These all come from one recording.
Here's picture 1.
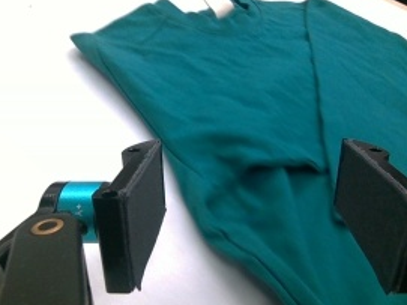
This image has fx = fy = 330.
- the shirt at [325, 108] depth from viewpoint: 25 cm
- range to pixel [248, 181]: 19 cm
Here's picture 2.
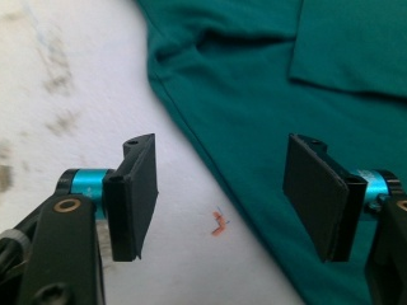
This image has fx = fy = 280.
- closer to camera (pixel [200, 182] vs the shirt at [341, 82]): pixel [200, 182]
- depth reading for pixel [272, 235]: 12 cm
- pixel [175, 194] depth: 14 cm
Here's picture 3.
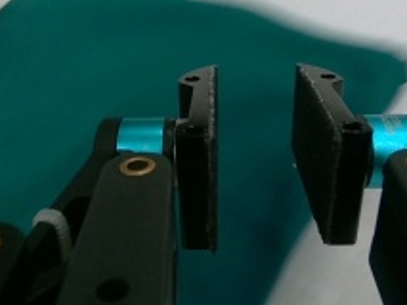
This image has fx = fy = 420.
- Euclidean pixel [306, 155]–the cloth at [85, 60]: 14 cm
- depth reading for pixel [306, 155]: 11 cm
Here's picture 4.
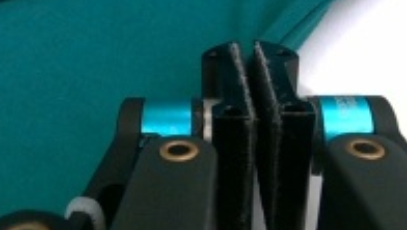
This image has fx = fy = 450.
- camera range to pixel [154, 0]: 17 cm
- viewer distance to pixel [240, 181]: 9 cm
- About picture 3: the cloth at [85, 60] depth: 20 cm
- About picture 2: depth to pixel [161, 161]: 15 cm
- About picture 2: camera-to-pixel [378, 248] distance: 7 cm
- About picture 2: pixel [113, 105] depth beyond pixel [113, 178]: 9 cm
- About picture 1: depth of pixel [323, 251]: 16 cm
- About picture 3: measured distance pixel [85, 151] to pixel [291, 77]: 9 cm
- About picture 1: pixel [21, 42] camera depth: 26 cm
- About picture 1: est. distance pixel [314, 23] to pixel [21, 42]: 30 cm
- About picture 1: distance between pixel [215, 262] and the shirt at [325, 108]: 16 cm
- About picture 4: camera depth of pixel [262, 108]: 9 cm
